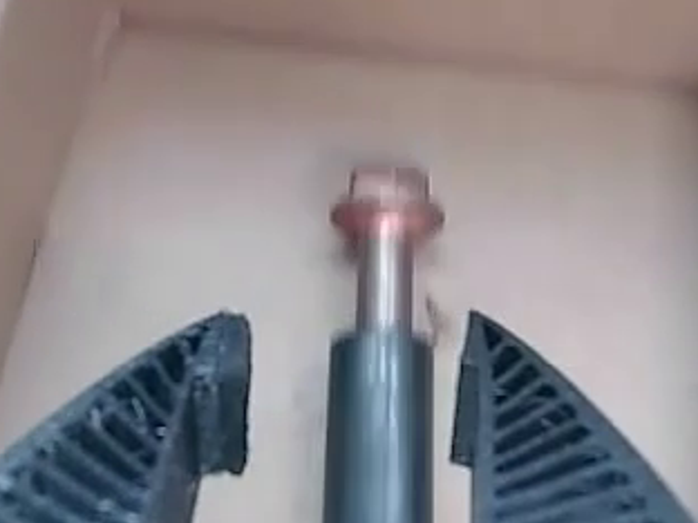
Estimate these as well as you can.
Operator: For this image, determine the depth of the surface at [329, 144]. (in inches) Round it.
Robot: 8in
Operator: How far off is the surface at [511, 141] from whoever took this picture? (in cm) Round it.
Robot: 21cm
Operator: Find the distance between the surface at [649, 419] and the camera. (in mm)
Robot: 190mm
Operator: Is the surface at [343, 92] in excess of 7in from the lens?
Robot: Yes
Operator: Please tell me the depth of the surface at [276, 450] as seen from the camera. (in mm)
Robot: 192mm
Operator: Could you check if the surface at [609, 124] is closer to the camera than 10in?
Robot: Yes
